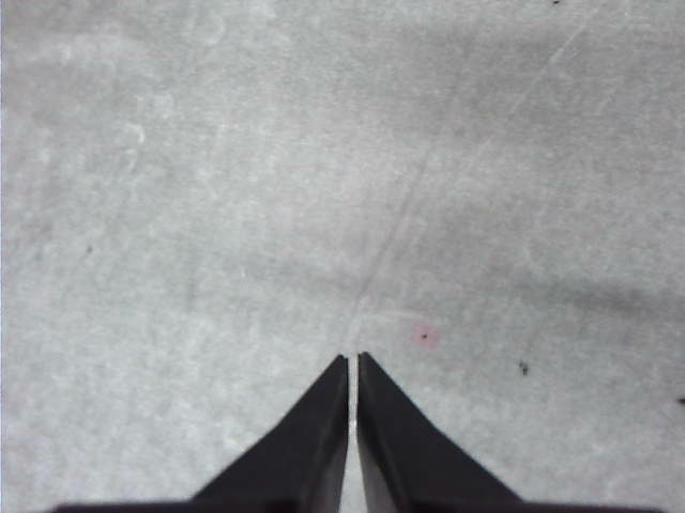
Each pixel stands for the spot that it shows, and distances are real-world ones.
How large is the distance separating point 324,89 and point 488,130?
7.2 cm

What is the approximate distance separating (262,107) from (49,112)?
113 millimetres

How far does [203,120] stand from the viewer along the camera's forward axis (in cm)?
22.2

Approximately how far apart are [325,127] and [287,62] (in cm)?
3.7

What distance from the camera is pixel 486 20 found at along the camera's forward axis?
0.199 metres

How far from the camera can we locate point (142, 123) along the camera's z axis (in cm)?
22.9

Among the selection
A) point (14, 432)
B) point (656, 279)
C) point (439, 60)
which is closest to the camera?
point (656, 279)

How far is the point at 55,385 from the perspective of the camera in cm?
22.0

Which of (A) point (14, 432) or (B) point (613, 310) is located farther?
(A) point (14, 432)

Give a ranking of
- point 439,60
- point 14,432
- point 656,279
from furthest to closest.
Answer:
point 14,432 → point 439,60 → point 656,279

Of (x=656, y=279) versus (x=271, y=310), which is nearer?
(x=656, y=279)

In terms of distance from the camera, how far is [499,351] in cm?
18.1

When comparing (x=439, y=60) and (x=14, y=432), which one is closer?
(x=439, y=60)

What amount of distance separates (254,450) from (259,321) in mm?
126

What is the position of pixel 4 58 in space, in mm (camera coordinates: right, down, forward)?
(-182, -104, 253)

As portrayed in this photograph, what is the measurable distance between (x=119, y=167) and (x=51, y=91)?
60 millimetres

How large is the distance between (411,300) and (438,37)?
110mm

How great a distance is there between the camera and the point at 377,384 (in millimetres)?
106

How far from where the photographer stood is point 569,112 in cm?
18.7

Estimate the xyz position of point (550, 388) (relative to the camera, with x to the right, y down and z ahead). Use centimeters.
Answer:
(7.2, 4.8, 17.6)

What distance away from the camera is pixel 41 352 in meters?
0.224

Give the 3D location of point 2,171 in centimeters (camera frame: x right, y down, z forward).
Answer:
(-17.5, -4.2, 24.3)

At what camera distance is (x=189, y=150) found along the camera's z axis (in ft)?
0.725
